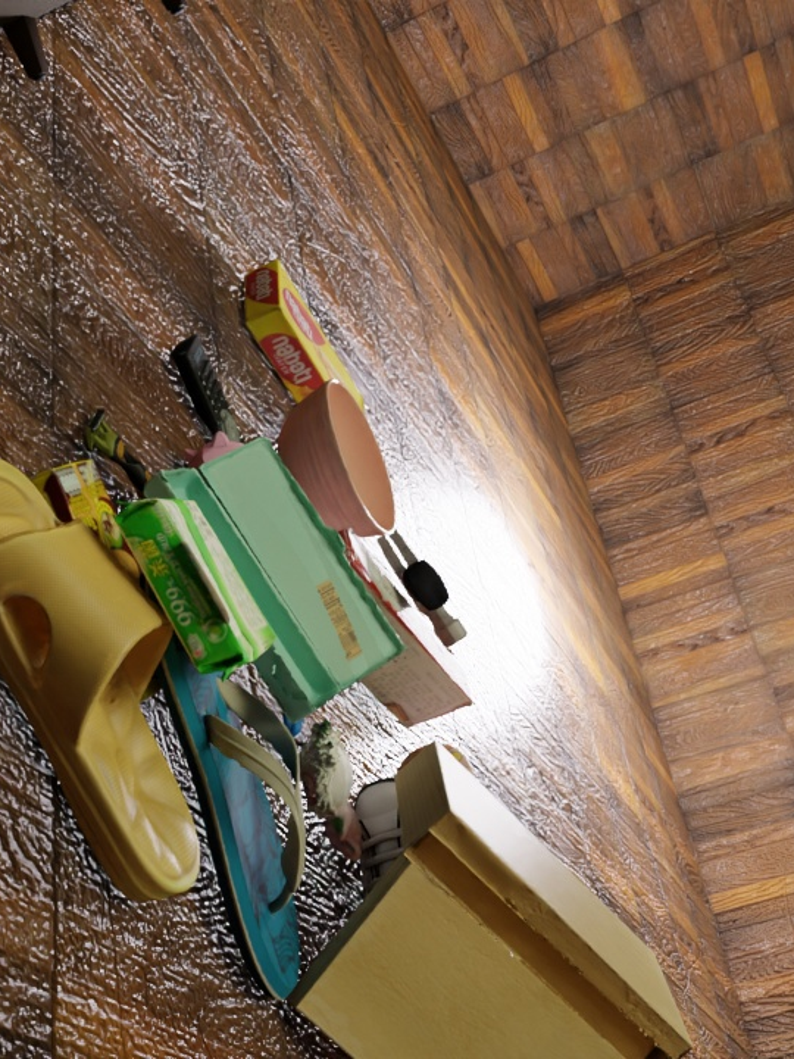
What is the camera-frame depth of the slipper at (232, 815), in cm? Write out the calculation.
Edge pixels: (176, 631), (281, 999)
True size across the view ≈ 23.8 cm
Size in pixels = √((281 - 176)² + (999 - 631)²) = 383 px
Focal length ≈ 1350 px
Depth = focal length · true size / size in pixels = 1350 · 23.8 / 383 = 83.9 cm
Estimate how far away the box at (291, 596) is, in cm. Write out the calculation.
Edge pixels: (208, 461), (349, 687)
True size across the view ≈ 18.1 cm
Size in pixels = √((349 - 208)² + (687 - 461)²) = 266 px
Depth = focal length · true size / size in pixels = 1350 · 18.1 / 266 = 91.9 cm
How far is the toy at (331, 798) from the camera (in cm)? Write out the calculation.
Edge pixels: (322, 718), (344, 854)
True size across the view ≈ 10.4 cm
Size in pixels = √((344 - 322)² + (854 - 718)²) = 138 px
Depth = focal length · true size / size in pixels = 1350 · 10.4 / 138 = 101.7 cm
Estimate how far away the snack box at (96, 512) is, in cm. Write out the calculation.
Edge pixels: (47, 469), (159, 689)
True size across the view ≈ 15.0 cm
Size in pixels = √((159 - 47)² + (689 - 469)²) = 247 px
Depth = focal length · true size / size in pixels = 1350 · 15.0 / 247 = 82.0 cm
